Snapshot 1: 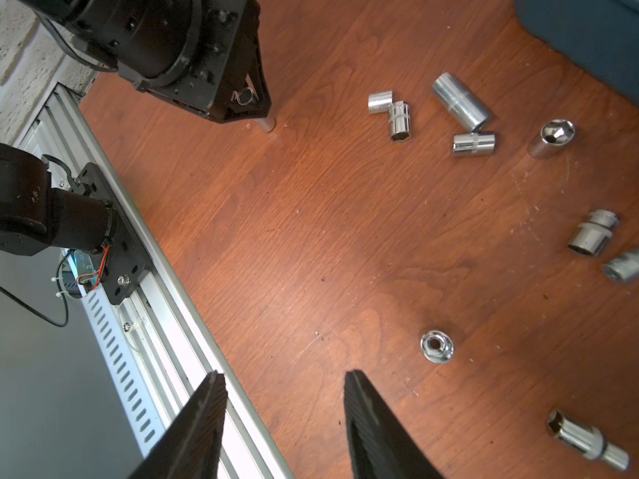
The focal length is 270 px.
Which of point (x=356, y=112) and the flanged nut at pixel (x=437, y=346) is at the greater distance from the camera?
Point (x=356, y=112)

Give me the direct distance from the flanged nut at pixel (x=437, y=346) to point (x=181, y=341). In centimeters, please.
24 cm

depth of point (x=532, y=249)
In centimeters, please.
20 cm

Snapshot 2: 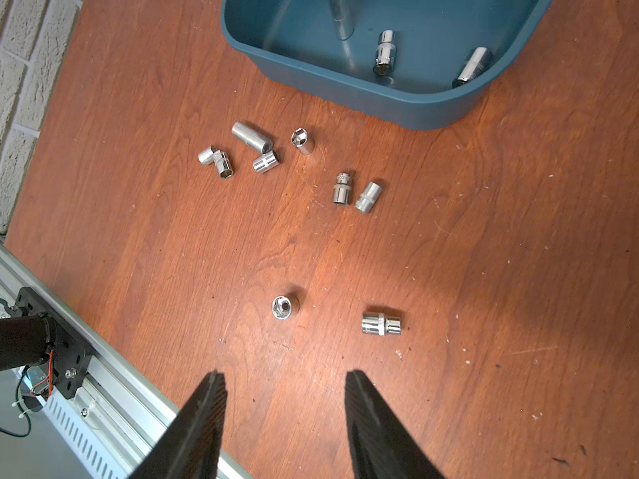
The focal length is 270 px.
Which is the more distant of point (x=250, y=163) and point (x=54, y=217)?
Point (x=54, y=217)

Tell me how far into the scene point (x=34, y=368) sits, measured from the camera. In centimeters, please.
34 cm

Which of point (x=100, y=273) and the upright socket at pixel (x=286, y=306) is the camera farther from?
Point (x=100, y=273)

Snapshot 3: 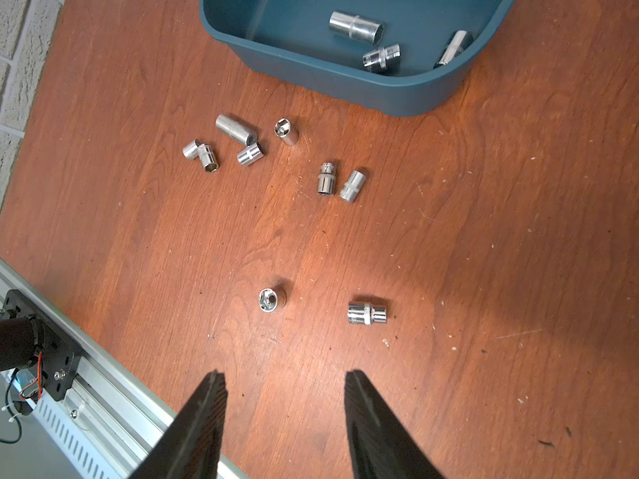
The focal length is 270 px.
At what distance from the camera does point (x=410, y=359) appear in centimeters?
21 cm

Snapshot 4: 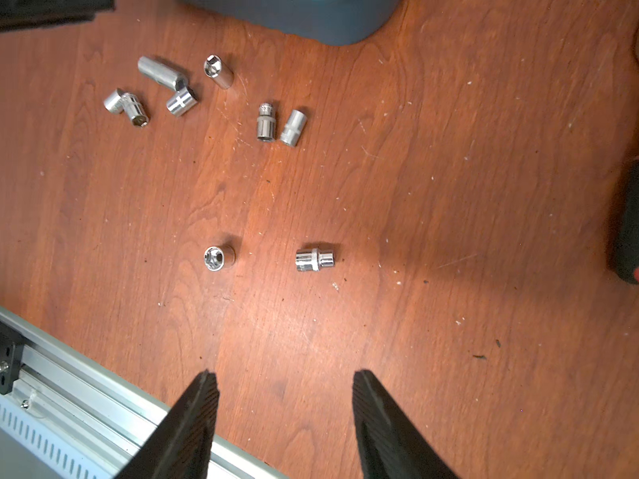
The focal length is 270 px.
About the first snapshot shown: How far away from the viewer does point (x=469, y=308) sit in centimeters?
20 cm

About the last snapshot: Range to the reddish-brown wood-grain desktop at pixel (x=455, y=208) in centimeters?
20 cm

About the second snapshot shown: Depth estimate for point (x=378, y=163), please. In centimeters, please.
25 cm

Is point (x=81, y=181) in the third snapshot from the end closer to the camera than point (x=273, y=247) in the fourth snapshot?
No

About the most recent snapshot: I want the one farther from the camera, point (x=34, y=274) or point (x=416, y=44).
Point (x=34, y=274)

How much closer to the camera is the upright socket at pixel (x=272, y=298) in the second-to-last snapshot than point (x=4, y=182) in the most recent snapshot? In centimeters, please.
4 cm

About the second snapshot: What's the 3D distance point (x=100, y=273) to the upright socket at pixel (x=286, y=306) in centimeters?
29 cm

